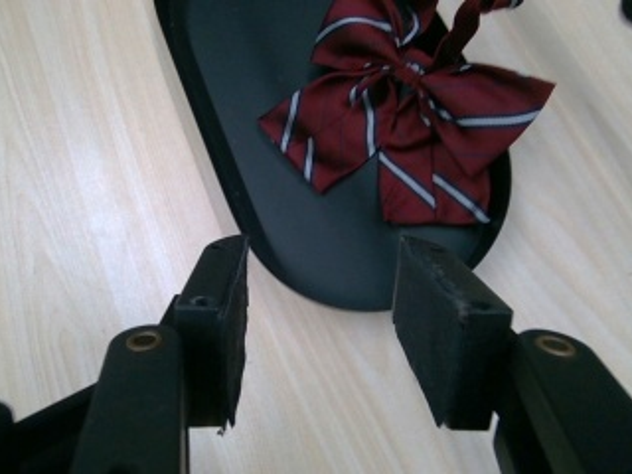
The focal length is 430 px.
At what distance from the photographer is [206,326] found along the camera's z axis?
0.070 metres

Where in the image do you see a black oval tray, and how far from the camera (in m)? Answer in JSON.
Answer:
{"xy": [257, 208], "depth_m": 0.260}

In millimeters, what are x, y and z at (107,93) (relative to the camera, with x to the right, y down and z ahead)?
(-142, -97, 280)

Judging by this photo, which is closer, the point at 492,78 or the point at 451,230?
the point at 492,78

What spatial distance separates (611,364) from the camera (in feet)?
0.809

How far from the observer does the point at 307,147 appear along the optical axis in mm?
262

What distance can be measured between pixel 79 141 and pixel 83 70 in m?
0.054

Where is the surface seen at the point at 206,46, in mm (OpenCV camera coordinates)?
(-74, -129, 284)

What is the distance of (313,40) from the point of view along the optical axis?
0.284 m

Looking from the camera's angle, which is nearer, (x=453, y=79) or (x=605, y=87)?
(x=453, y=79)

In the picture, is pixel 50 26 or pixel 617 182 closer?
pixel 617 182

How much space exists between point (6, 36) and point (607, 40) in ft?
1.339

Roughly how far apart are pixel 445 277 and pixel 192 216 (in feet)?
0.680

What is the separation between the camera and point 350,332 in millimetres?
248

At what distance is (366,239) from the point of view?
10.08 inches

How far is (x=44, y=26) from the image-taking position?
11.45 inches

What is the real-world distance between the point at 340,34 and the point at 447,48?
6.0cm

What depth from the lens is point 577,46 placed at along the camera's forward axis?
288mm
